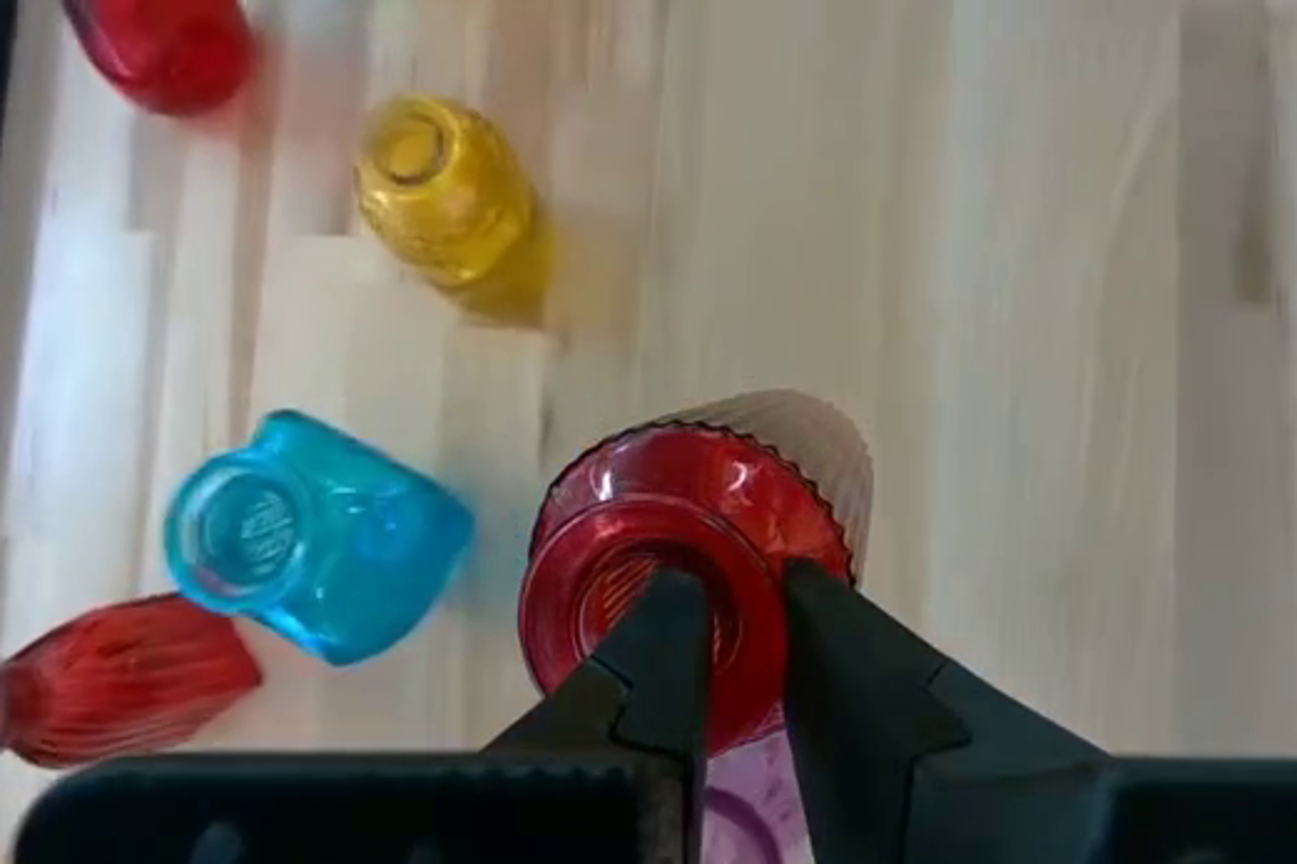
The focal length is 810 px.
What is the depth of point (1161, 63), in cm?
30.4
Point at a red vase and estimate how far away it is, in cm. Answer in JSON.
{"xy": [135, 673], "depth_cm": 28.9}
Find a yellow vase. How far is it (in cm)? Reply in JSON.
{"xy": [451, 207], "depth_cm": 27.9}
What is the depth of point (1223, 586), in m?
0.322
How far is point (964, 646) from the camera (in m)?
0.285
